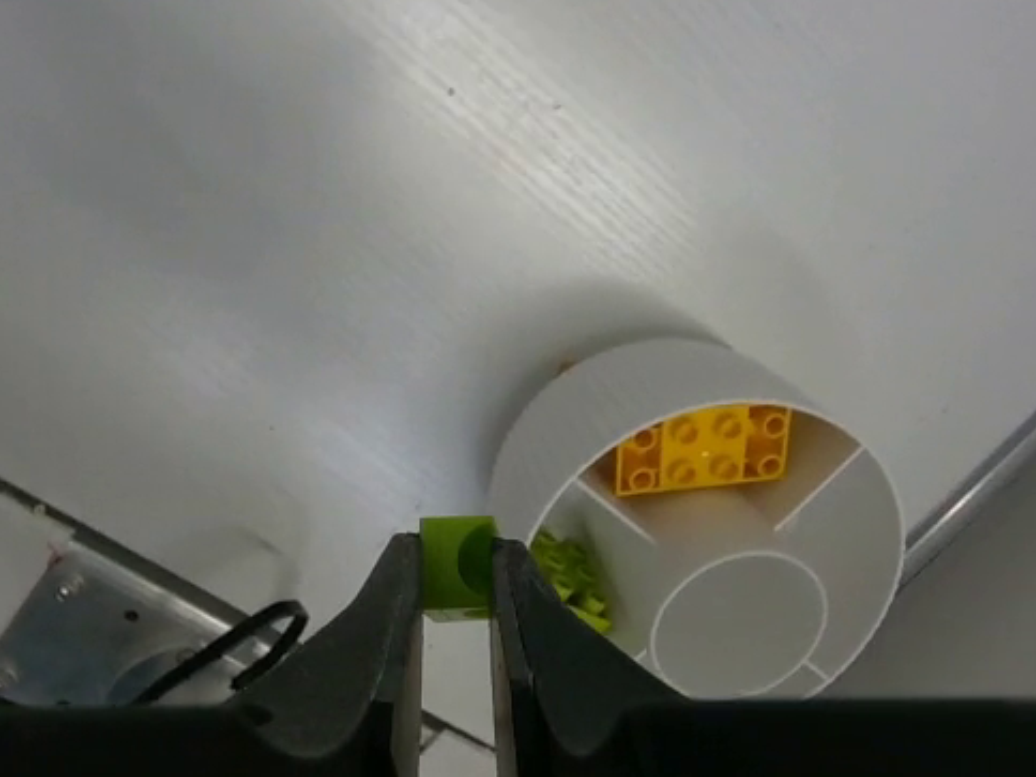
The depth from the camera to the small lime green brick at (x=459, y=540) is 14.0 cm.
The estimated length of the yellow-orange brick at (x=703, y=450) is 6.6 cm.
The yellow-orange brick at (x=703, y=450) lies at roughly 30.0 cm from the camera.
